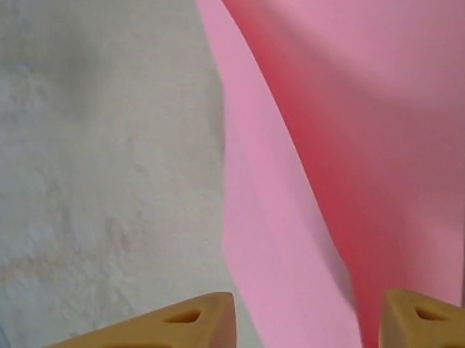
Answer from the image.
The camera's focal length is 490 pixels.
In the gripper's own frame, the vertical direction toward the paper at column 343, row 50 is up.
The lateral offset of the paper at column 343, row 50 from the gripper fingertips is 0.8 cm right.
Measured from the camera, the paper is 13.1 cm away.
